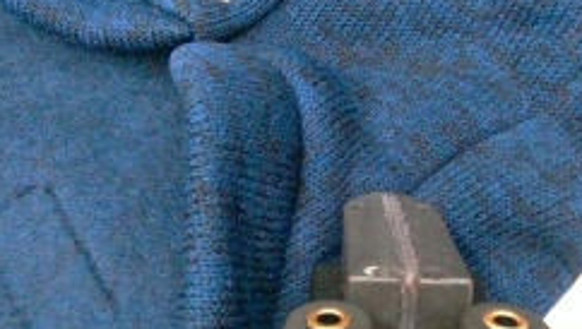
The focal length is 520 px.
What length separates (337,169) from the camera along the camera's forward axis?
103 mm

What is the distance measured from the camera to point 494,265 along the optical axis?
0.290ft

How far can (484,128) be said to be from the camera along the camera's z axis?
107mm

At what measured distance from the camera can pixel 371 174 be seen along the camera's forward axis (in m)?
0.10

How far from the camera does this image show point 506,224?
0.09 metres

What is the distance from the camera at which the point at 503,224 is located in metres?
0.09

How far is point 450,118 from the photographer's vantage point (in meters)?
0.11

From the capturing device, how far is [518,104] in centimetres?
11.1

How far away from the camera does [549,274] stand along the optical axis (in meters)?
0.09
